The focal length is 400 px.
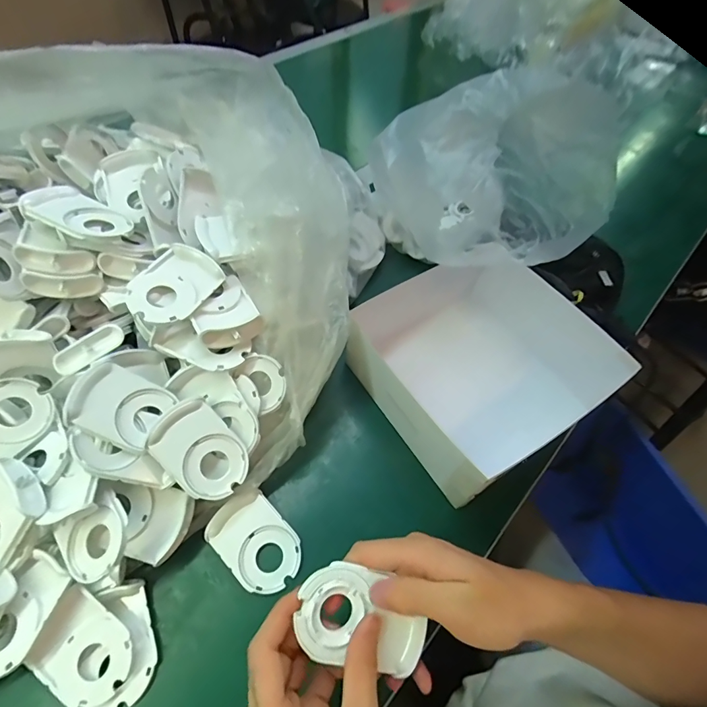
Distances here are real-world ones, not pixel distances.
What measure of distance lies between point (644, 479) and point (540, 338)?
0.918 meters

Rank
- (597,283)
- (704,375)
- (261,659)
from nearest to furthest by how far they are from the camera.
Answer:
(261,659), (597,283), (704,375)

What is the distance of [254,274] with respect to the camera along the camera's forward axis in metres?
0.372

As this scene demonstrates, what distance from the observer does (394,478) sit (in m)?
0.403

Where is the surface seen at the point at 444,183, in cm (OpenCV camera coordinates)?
(8.0, -15.1, 35.6)

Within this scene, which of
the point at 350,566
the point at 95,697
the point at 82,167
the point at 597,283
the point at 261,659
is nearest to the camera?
the point at 261,659

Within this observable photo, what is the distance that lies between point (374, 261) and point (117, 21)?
1603mm

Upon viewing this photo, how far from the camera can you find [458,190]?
1.166 ft

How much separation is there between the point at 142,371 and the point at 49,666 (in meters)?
0.227

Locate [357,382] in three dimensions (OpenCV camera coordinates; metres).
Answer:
(0.004, 0.033, 0.461)

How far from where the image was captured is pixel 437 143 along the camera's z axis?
37.8 cm

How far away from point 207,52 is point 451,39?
75.5cm

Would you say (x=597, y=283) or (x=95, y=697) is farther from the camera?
(x=597, y=283)

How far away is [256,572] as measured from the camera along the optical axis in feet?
1.131

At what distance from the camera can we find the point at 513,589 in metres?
0.255

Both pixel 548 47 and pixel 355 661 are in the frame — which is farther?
pixel 548 47

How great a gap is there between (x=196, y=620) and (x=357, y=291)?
1.232 feet

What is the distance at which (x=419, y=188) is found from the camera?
0.380m

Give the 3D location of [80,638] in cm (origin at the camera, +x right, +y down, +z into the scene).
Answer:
(-20.5, 21.4, 30.2)

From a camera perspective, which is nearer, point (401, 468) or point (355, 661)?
point (355, 661)

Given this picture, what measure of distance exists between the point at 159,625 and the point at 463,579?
0.252m

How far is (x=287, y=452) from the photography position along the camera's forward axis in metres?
0.369

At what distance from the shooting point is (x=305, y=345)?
355mm
